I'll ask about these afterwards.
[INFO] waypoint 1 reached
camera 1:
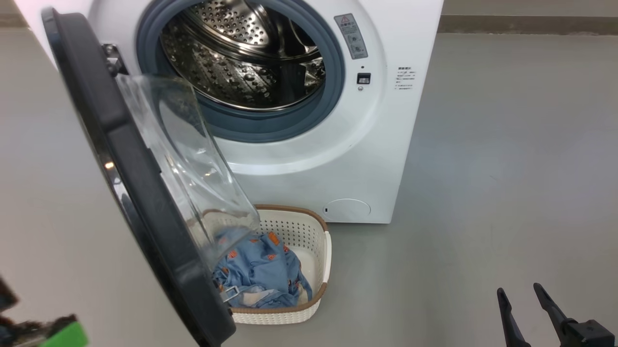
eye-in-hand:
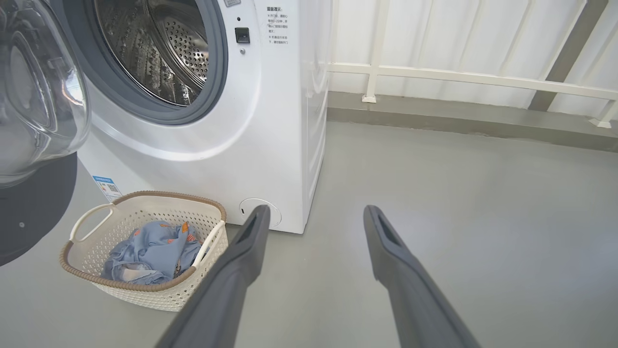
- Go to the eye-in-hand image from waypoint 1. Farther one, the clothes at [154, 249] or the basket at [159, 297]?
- The clothes
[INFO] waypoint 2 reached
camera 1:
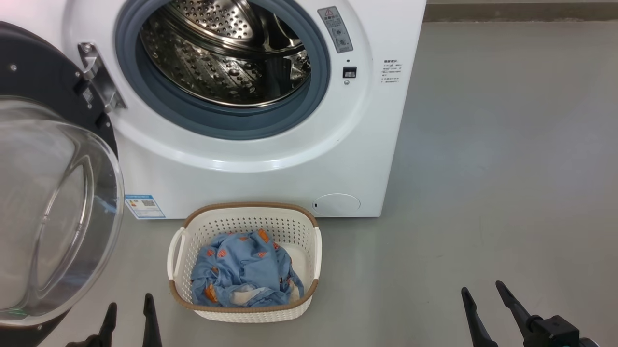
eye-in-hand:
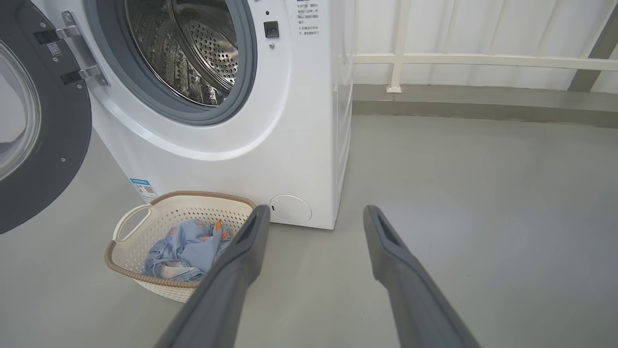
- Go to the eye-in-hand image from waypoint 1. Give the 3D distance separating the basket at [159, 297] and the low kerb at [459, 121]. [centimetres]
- 124.2 cm
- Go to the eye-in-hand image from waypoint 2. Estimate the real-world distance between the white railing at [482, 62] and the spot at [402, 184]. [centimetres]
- 74.3 cm
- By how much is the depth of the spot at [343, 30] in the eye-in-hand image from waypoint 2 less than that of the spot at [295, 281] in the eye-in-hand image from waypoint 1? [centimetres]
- 9.9 cm
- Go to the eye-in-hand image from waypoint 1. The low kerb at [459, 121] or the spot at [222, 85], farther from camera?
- The low kerb at [459, 121]
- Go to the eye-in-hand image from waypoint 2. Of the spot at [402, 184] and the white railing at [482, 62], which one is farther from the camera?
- The white railing at [482, 62]
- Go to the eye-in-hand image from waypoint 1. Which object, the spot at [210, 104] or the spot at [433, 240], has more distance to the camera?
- The spot at [433, 240]
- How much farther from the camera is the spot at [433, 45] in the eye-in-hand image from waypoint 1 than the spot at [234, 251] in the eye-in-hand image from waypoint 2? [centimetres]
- 96.1 cm
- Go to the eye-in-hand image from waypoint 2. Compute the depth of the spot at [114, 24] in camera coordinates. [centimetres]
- 41.5 cm
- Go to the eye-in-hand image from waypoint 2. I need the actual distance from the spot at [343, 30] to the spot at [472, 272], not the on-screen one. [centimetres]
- 53.7 cm
